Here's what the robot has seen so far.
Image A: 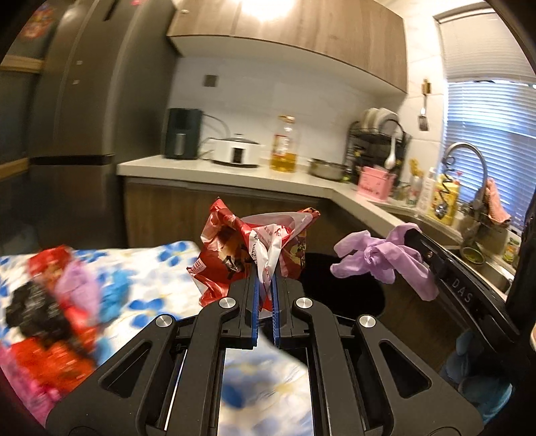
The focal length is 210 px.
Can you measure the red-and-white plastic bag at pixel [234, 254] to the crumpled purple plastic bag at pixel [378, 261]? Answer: 13.4cm
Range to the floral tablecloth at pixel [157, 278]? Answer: 38.3cm
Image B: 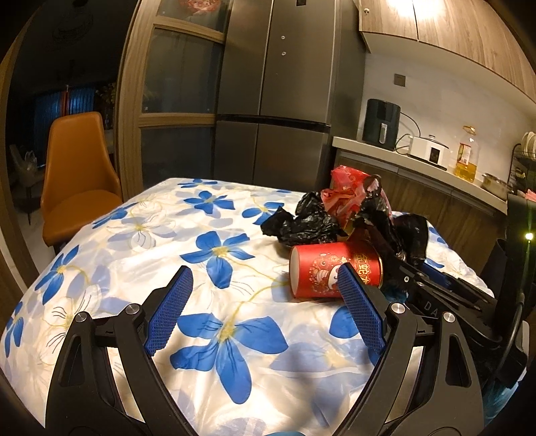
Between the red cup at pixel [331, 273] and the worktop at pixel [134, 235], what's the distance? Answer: 25.3cm
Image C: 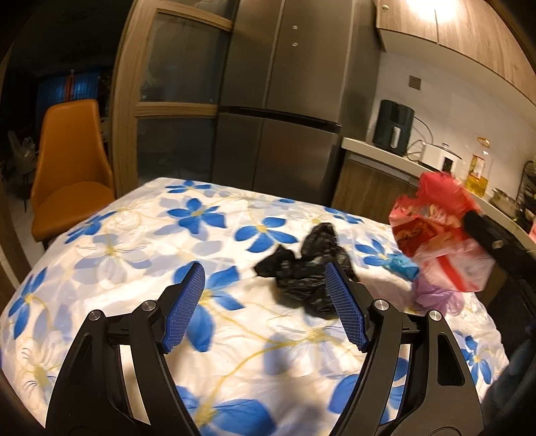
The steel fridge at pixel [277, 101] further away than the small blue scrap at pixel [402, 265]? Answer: yes
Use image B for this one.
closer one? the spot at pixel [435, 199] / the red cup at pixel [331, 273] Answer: the red cup at pixel [331, 273]
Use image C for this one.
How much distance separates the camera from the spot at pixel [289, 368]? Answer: 13.0cm
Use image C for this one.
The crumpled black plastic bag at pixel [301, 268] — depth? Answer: 18.9cm
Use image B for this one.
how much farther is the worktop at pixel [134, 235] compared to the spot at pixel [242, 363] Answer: 11.9cm
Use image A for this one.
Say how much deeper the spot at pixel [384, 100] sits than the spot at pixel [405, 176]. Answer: 17.0cm
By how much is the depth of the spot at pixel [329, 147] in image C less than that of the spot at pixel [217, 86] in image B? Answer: 37.4cm
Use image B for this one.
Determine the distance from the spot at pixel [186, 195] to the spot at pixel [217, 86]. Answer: 109.3cm
